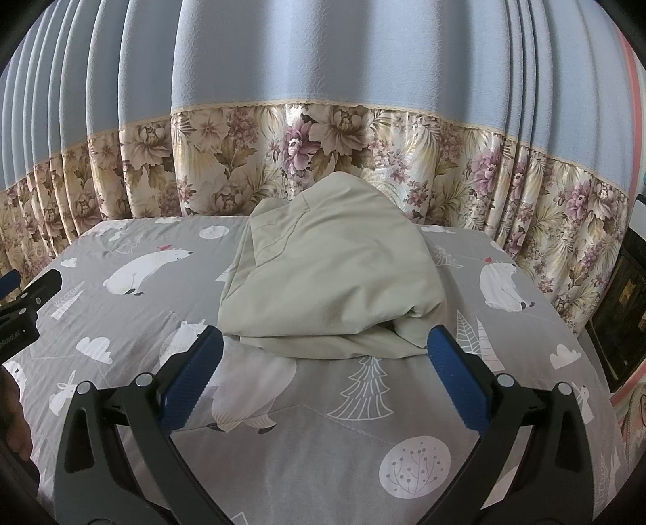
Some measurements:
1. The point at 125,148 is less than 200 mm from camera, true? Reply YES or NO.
NO
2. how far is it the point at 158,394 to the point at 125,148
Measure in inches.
Best guess: 25.0 in.
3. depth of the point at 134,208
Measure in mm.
That's 499 mm.
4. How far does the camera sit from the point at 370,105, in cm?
Roughly 47.3 cm.
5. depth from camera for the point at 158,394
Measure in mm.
Somewhere near 53 mm.
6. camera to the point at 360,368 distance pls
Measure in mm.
It's 209 mm away.
